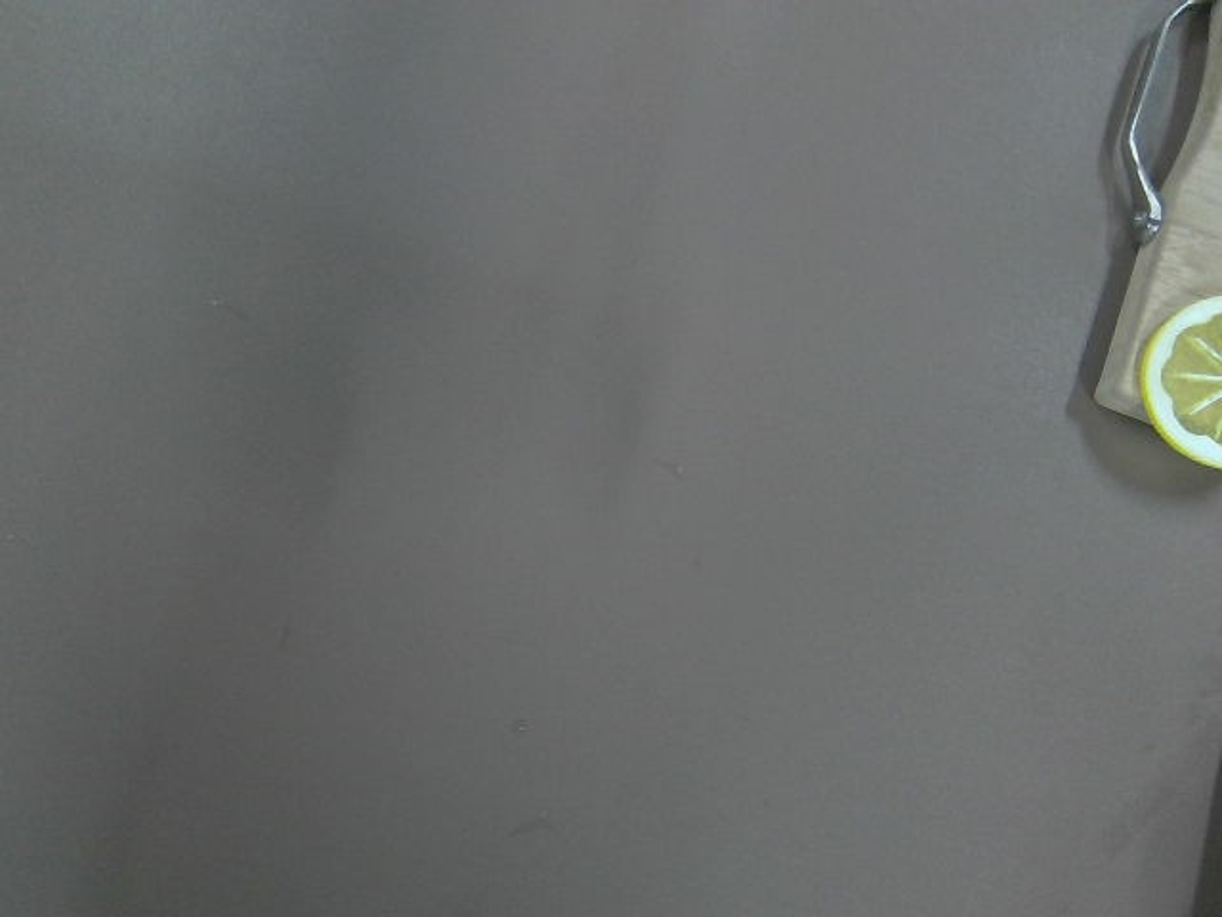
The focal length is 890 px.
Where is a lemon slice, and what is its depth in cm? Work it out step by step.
Pixel: (1180, 363)
Edge pixels: (1180, 312), (1180, 451)
Apparent size = 451 - 312 = 139 px
Physical size: about 4.5 cm
Depth = focal length * physical size / apparent size = 890 * 4.5 / 139 = 28.8 cm
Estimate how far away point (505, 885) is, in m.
0.282
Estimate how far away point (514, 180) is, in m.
0.321
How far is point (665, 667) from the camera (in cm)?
29.3
